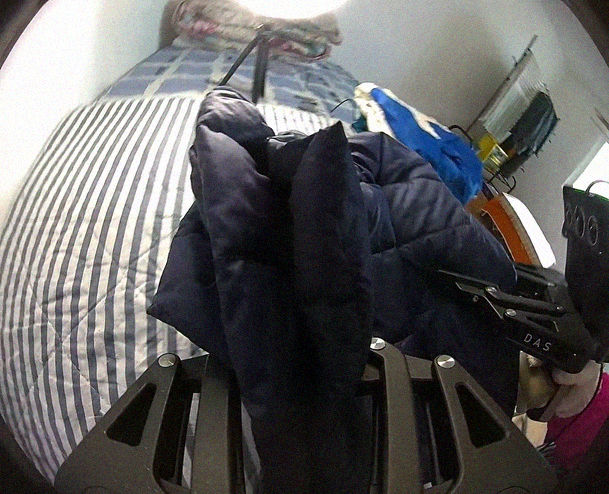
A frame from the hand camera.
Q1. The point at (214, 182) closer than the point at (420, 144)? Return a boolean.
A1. true

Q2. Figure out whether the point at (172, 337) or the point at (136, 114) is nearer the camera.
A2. the point at (172, 337)

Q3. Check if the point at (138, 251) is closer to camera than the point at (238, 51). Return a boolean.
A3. true

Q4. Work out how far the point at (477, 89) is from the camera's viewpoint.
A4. 50.8 in

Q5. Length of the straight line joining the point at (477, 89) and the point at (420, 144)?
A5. 76.6 in

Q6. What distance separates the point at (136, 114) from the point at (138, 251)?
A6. 13.5 in

